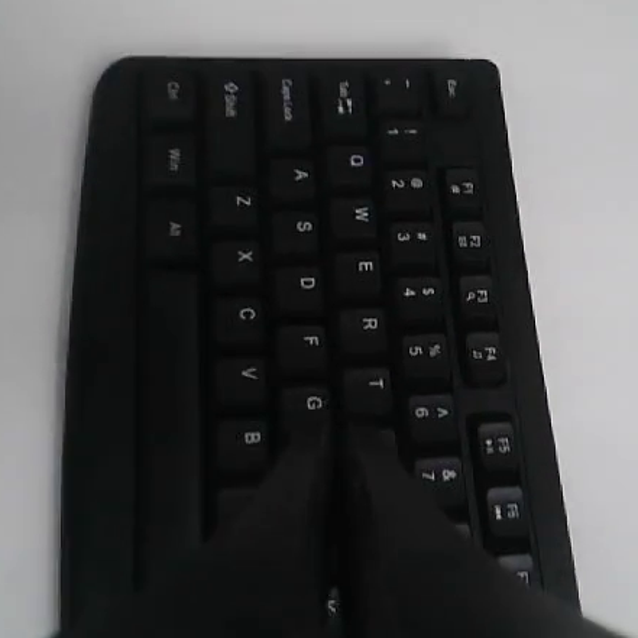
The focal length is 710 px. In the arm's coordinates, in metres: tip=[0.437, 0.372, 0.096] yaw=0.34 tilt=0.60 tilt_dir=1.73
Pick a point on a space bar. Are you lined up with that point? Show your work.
Space bar: at (169, 473)
Spot straight below the gripper: (282, 496)
Offset right in the picture ≈ -0.034 m
Offset up in the picture ≈ 0.006 m
Picture right, in the arm's axes = (cos(yaw), sin(yaw)) = (cos(0.34), sin(0.34)) = (0.943, 0.333)
Picture up, in the arm's axes = (-sin(yaw), cos(yaw)) = (-0.333, 0.943)
Move = offset right × picture right + offset up × picture up = -0.034 × (0.943, 0.333) + 0.006 × (-0.333, 0.943) = (-0.034, -0.006) m
New position = tip + move = (0.437, 0.372) + (-0.034, -0.006) = (0.403, 0.366) m
Distance to move = √((-0.034)² + (-0.006)²) = 0.035 m
Lined up (within 0.02 m)? 0.035 ≥ 0.02, so no
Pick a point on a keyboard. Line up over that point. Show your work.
Keyboard: at (301, 232)
Spot straight below the gripper: (282, 496)
Offset right in the picture ≈ 0.002 m
Offset up in the picture ≈ 0.081 m
Picture right, in the arm's axes = (cos(yaw), sin(yaw)) = (cos(0.34), sin(0.34)) = (0.943, 0.333)
Picture up, in the arm's axes = (-sin(yaw), cos(yaw)) = (-0.333, 0.943)
Move = offset right × picture right + offset up × picture up = 0.002 × (0.943, 0.333) + 0.081 × (-0.333, 0.943) = (-0.025, 0.077) m
New position = tip + move = (0.437, 0.372) + (-0.025, 0.077) = (0.412, 0.449) m
Distance to move = √((-0.025)² + 0.077²) = 0.081 m
Lined up before the move (within 0.02 m)? 0.081 ≥ 0.02, so no
